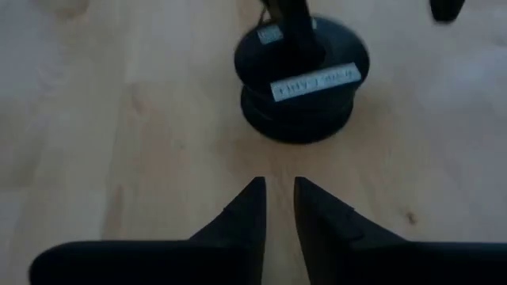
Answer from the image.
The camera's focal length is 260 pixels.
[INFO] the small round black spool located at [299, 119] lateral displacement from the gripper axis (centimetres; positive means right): +1.1
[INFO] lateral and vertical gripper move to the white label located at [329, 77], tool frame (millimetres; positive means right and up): (+24, +42)
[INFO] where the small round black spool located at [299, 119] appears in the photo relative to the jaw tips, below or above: above
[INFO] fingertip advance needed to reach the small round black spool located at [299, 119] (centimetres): 2.9
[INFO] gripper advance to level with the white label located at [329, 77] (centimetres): 3.0
